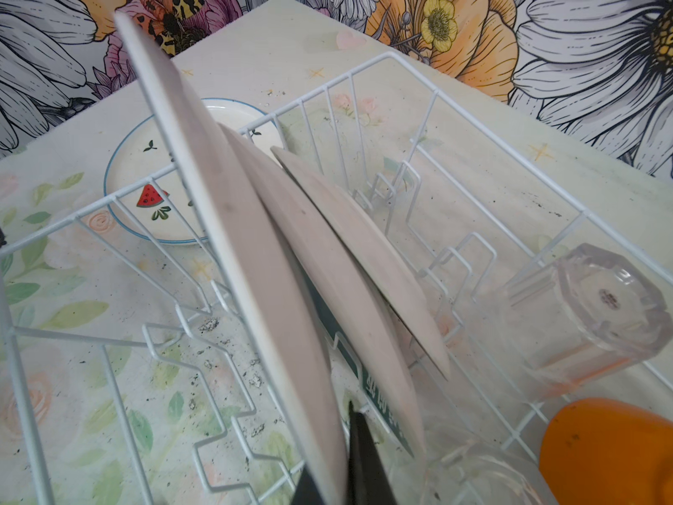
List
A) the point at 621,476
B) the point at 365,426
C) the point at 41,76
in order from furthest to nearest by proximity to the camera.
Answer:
the point at 41,76 > the point at 621,476 > the point at 365,426

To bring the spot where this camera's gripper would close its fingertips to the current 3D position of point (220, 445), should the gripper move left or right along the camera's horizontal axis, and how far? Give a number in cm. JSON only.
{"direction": "left", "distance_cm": 9.6}

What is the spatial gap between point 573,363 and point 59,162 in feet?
1.84

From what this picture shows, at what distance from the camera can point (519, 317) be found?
7.18 inches

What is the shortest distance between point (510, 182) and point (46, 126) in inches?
25.90

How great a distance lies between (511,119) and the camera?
390mm

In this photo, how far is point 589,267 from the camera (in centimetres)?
16.9

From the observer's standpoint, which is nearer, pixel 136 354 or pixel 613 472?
pixel 613 472

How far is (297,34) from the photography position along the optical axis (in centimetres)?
49.1

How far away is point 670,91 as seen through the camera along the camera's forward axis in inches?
12.12

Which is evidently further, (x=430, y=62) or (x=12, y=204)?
(x=430, y=62)

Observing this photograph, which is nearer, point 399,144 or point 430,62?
point 399,144

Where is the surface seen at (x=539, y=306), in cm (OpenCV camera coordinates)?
(12.5, 3.1, 17.1)

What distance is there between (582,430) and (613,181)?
299mm

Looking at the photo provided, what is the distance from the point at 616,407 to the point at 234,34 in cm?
65.0

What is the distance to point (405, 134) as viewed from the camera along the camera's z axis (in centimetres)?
38.2

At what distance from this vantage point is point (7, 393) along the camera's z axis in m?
0.25

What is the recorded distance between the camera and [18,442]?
0.761 ft

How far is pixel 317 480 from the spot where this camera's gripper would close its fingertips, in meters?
0.04

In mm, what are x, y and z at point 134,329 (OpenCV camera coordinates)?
(-194, 70, 271)

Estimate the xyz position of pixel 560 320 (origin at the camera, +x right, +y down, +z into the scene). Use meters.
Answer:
(0.130, 0.037, 0.160)

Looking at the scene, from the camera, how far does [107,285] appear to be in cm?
29.2

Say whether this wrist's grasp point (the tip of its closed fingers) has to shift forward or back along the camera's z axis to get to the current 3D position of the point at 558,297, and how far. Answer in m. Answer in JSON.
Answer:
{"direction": "forward", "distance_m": 0.070}

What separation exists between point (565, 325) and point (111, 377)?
319 mm

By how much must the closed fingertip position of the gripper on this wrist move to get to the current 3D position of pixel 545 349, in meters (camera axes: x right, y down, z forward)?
(0.130, 0.002, 0.080)

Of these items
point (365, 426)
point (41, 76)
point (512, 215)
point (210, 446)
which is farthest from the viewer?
point (41, 76)

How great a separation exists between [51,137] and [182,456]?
42.5 centimetres
